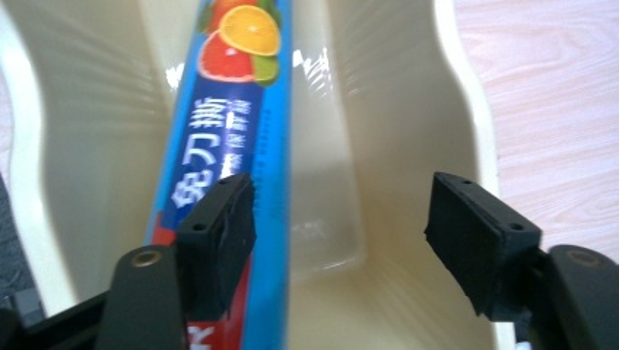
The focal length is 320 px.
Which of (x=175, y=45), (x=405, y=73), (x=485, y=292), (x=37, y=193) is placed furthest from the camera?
(x=175, y=45)

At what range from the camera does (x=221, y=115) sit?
141 mm

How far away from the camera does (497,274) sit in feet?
0.24

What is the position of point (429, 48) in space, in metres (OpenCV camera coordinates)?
(0.053, -0.055, 0.138)

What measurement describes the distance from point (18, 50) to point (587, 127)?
1.409ft

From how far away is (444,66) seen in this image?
0.13 m

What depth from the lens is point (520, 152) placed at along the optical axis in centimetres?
30.6

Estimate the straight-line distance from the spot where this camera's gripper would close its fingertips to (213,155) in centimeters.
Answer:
4.8

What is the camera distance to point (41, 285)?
0.10m

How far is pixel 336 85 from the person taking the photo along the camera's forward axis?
261 mm

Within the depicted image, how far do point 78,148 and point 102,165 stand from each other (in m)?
0.02

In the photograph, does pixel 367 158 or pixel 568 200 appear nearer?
pixel 367 158

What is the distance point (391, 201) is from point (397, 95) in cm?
7.3

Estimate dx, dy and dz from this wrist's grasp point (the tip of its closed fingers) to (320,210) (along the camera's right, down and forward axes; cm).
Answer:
(0.0, 2.3, 16.2)

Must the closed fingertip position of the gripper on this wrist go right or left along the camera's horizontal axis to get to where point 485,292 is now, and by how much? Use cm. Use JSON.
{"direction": "right", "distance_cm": 3.2}

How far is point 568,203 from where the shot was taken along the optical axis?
1.067 ft

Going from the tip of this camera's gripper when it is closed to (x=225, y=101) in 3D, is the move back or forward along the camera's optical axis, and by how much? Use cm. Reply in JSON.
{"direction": "forward", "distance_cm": 2.9}

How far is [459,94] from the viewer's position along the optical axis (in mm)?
126

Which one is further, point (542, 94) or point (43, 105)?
point (542, 94)

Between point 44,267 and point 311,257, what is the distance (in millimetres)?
206

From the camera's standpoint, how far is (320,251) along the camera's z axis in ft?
0.92

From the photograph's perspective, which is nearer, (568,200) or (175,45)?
(175,45)

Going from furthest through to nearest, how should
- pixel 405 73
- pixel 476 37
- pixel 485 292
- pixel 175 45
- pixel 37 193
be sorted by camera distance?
pixel 476 37 > pixel 175 45 > pixel 405 73 > pixel 37 193 > pixel 485 292

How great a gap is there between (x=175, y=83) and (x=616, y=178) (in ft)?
1.45

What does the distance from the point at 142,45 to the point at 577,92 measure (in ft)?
1.27

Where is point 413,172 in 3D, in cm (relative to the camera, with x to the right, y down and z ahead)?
(5.8, -0.1, 17.5)

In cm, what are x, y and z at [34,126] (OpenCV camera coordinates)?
(-8.9, -1.6, 10.1)
